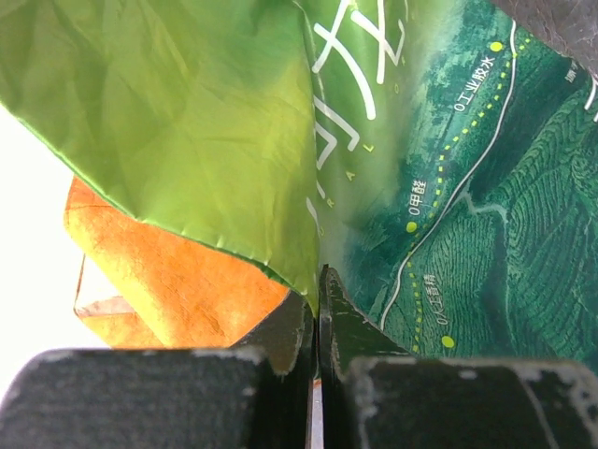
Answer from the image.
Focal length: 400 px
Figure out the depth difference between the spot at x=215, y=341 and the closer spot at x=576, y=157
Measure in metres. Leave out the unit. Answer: 0.091
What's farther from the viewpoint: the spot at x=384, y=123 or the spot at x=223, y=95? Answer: spot at x=384, y=123
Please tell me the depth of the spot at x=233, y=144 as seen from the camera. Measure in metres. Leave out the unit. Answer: 0.110
